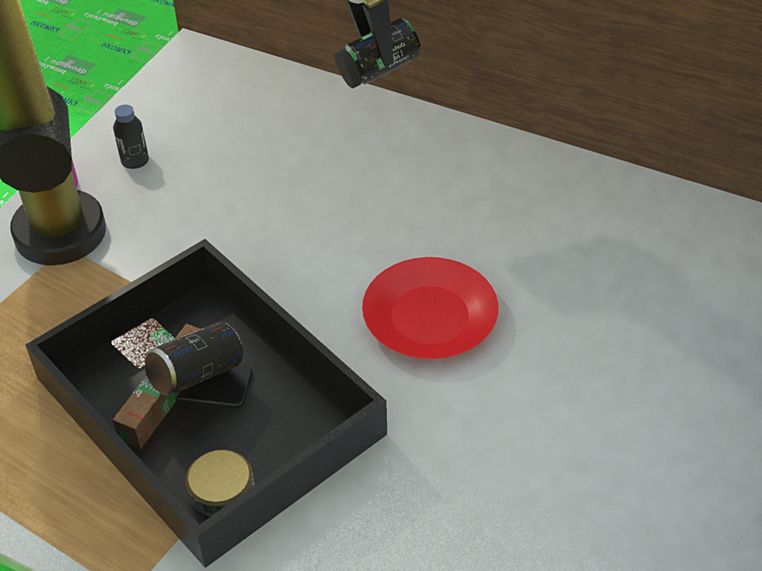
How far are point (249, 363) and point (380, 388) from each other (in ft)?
0.622

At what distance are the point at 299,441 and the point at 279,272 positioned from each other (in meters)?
0.316

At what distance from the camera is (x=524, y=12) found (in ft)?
6.236

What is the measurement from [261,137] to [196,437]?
617mm

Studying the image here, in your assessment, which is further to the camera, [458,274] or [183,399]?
[458,274]

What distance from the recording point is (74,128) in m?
3.119

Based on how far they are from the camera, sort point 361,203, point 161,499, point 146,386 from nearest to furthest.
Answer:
point 161,499
point 146,386
point 361,203

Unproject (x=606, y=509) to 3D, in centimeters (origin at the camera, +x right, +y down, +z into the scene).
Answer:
(28.6, 28.5, 156.6)

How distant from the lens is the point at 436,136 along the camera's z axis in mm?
2062

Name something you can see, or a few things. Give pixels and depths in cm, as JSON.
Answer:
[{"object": "card", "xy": [141, 341], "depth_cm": 167.0}, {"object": "can", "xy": [217, 480], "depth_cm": 156.2}]

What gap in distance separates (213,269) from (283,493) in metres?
0.403

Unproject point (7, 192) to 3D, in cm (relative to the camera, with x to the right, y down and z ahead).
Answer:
(-89.6, -22.4, 296.3)

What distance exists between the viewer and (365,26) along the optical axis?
1.800 metres

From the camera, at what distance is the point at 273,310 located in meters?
1.708

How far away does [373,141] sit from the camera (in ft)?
6.745

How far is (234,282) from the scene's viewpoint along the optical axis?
176.8 centimetres

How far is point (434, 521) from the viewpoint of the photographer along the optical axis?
156.0 centimetres

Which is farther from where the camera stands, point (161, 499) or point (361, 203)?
point (361, 203)
